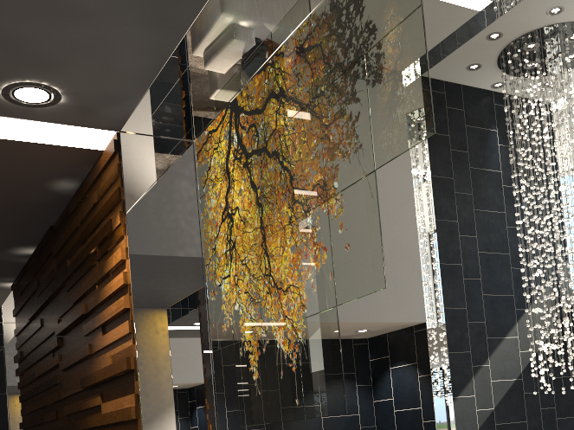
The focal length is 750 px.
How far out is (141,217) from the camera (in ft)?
9.87

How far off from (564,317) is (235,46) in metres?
6.97

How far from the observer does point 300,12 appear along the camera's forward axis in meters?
2.38

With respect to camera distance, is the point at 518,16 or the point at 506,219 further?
the point at 506,219

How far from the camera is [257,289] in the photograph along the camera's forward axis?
4.75m

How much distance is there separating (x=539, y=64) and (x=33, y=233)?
7.23m

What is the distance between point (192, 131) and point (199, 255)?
483 millimetres

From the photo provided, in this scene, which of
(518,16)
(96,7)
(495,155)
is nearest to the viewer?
(96,7)

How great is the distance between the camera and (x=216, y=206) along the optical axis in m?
5.41

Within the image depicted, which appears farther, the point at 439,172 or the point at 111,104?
the point at 439,172

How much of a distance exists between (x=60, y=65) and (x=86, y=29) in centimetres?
23

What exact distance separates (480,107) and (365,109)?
275 inches

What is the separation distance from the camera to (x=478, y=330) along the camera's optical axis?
9.32 meters

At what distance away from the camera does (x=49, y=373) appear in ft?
14.0

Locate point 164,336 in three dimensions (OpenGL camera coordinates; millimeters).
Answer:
(-479, -465, -2901)

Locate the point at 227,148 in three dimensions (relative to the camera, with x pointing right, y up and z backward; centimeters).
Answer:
(-40, 42, -527)

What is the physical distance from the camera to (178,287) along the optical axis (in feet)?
9.81

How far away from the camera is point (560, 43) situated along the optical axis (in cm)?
945

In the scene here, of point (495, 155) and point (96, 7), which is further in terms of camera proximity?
point (495, 155)

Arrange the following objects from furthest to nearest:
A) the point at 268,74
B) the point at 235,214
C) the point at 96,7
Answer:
the point at 235,214, the point at 268,74, the point at 96,7

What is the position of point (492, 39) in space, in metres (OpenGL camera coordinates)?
(2.39, 1.98, -9.26)

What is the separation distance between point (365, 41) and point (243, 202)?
1522mm

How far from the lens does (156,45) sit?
2498mm
